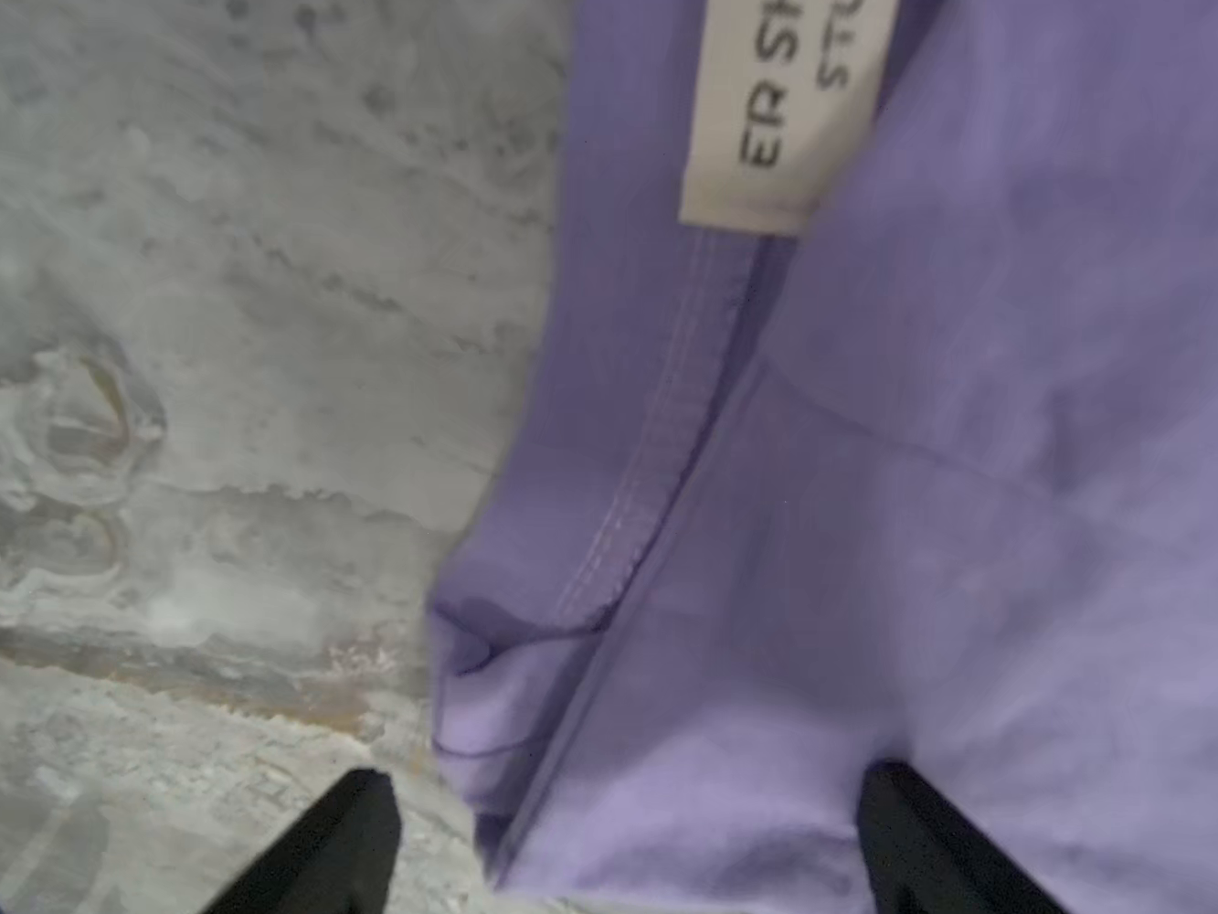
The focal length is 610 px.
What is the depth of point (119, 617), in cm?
11.3
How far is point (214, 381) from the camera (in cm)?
8.9
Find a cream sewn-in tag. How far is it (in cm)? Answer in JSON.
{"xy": [799, 11], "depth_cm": 5.8}
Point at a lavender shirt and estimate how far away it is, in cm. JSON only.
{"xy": [1030, 483], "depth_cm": 7.3}
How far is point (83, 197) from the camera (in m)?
0.08
